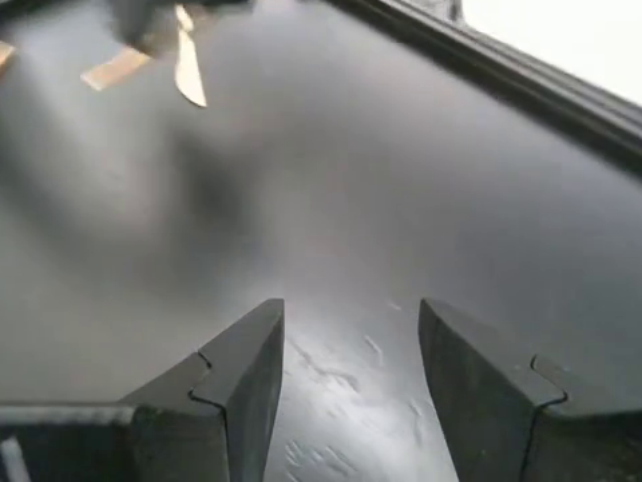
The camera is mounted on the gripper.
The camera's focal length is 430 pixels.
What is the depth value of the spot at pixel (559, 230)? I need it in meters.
Looks like 0.294 meters.
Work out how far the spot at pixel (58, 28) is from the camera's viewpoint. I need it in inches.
It's roughly 16.2 inches from the lens.
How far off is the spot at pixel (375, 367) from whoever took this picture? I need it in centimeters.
Depth: 24.4 centimeters.
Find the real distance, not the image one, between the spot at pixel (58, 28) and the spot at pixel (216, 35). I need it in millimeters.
It comes to 155 millimeters.
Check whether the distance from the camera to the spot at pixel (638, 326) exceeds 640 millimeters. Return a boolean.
False
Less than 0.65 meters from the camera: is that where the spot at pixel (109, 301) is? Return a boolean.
True
